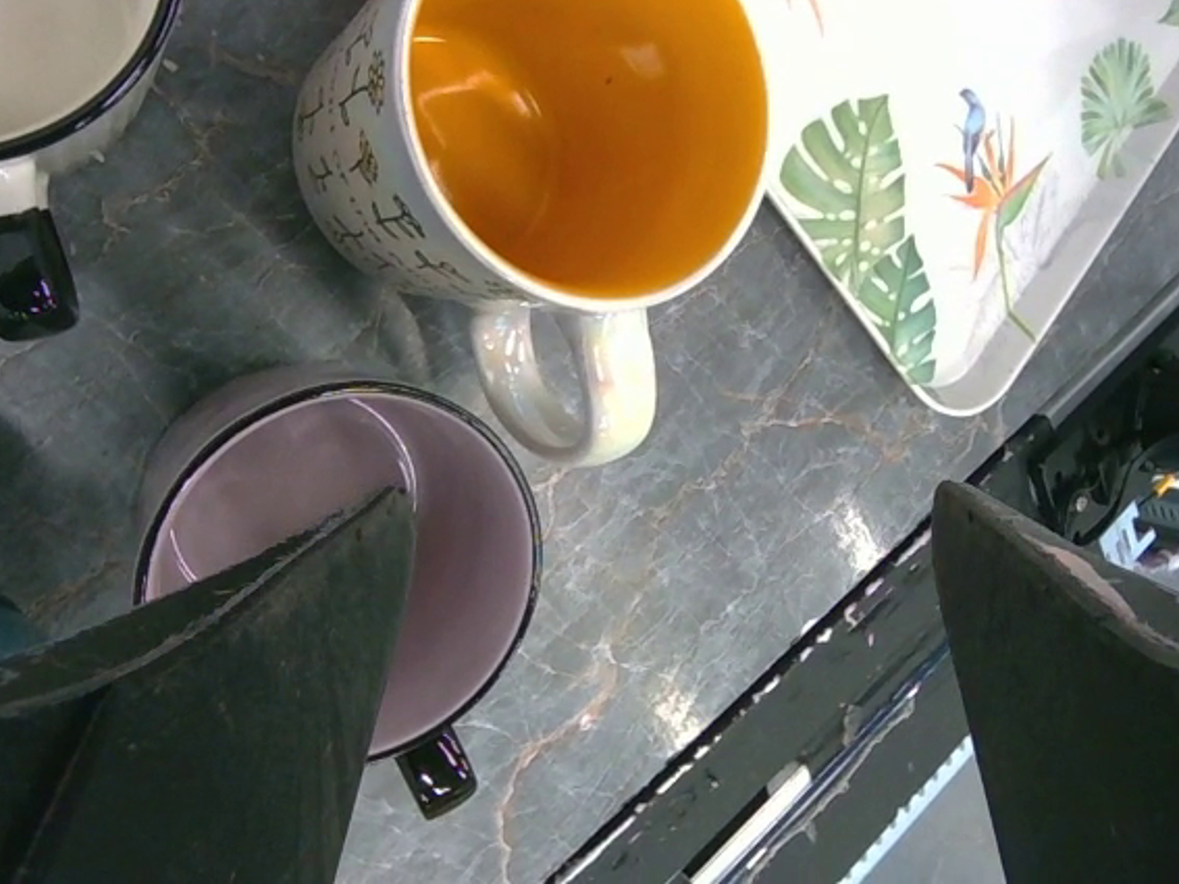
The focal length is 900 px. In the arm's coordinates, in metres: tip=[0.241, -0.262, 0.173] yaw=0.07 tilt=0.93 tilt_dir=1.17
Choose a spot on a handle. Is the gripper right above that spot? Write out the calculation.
Handle: at (435, 768)
Where the gripper would land: (500, 441)
Offset right in the image ≈ -0.015 m
Offset up in the image ≈ -0.082 m
Image right, in the arm's axes = (cos(yaw), sin(yaw)) = (cos(0.07), sin(0.07)) = (0.998, 0.070)
Image up, in the arm's axes = (-sin(yaw), cos(yaw)) = (-0.070, 0.998)
Move = offset right × image right + offset up × image up = -0.015 × (0.998, 0.070) + (-0.082) × (-0.070, 0.998) = (-0.009, -0.083) m
Target = tip + move = (0.241, -0.262) + (-0.009, -0.083) = (0.232, -0.345) m
Distance to move = √((-0.009)² + (-0.083)²) = 0.083 m
Lined up (within 0.02 m)? 0.083 ≥ 0.02, so no
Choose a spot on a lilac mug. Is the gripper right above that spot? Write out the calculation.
Lilac mug: at (312, 435)
Where the gripper would land: (500, 441)
Offset right in the image ≈ -0.027 m
Offset up in the image ≈ -0.006 m
Image right, in the arm's axes = (cos(yaw), sin(yaw)) = (cos(0.07), sin(0.07)) = (0.998, 0.070)
Image up, in the arm's axes = (-sin(yaw), cos(yaw)) = (-0.070, 0.998)
Move = offset right × image right + offset up × image up = -0.027 × (0.998, 0.070) + (-0.006) × (-0.070, 0.998) = (-0.027, -0.008) m
Target = tip + move = (0.241, -0.262) + (-0.027, -0.008) = (0.214, -0.270) m
Distance to move = √((-0.027)² + (-0.008)²) = 0.028 m
Lined up (within 0.02 m)? 0.028 ≥ 0.02, so no
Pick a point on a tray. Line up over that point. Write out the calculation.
Tray: at (999, 30)
Where the gripper would land: (500, 441)
Offset right in the image ≈ 0.267 m
Offset up in the image ≈ 0.157 m
Image right, in the arm's axes = (cos(yaw), sin(yaw)) = (cos(0.07), sin(0.07)) = (0.998, 0.070)
Image up, in the arm's axes = (-sin(yaw), cos(yaw)) = (-0.070, 0.998)
Move = offset right × image right + offset up × image up = 0.267 × (0.998, 0.070) + 0.157 × (-0.070, 0.998) = (0.255, 0.175) m
Target = tip + move = (0.241, -0.262) + (0.255, 0.175) = (0.496, -0.087) m
Distance to move = √(0.255² + 0.175²) = 0.309 m
Lined up before the move (within 0.02 m)? 0.309 ≥ 0.02, so no
